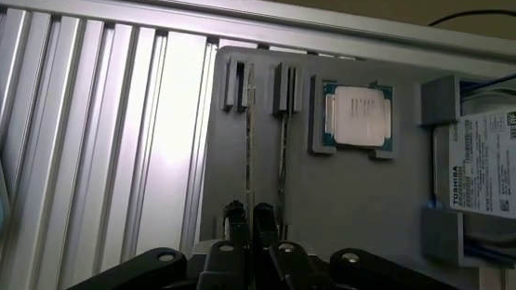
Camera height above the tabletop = 10.6 inches
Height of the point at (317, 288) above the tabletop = 7.2 inches
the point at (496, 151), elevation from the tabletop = 2.8 inches
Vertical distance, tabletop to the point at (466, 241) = 1.8 inches
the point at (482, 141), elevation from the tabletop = 2.4 inches
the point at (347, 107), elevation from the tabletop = 0.9 inches
